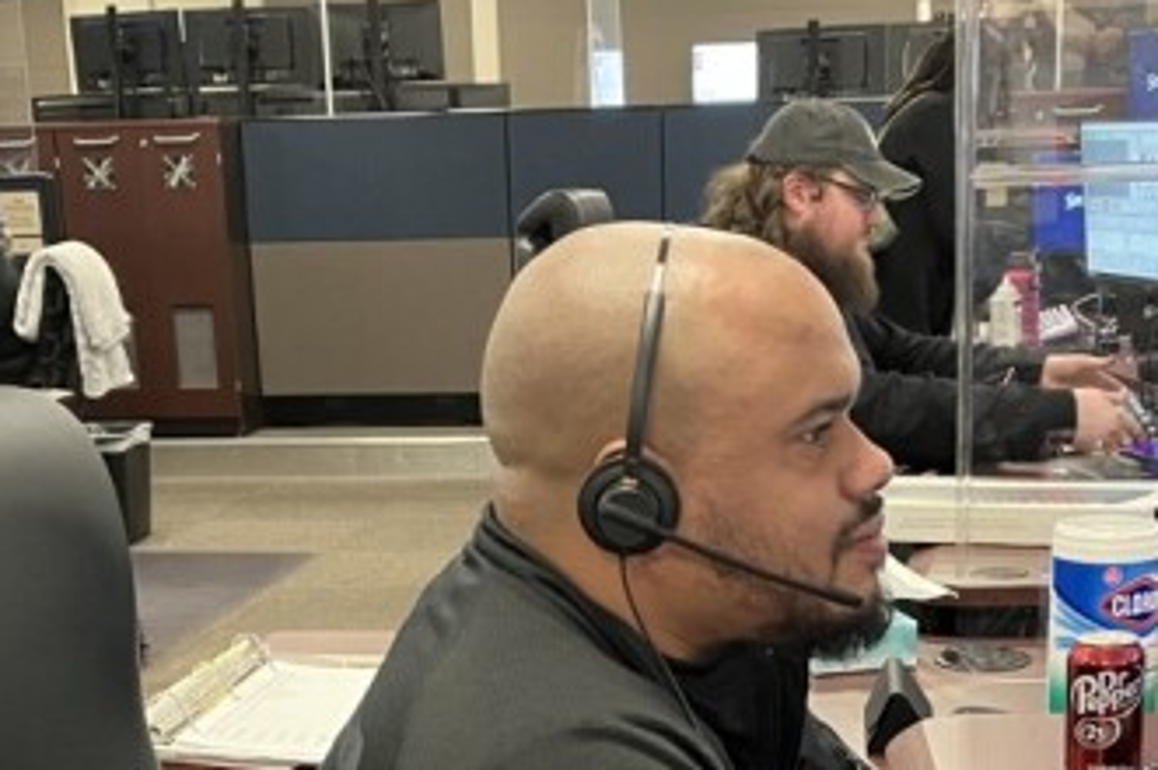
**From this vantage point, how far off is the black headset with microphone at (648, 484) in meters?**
1.81m

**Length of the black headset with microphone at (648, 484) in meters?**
0.19m

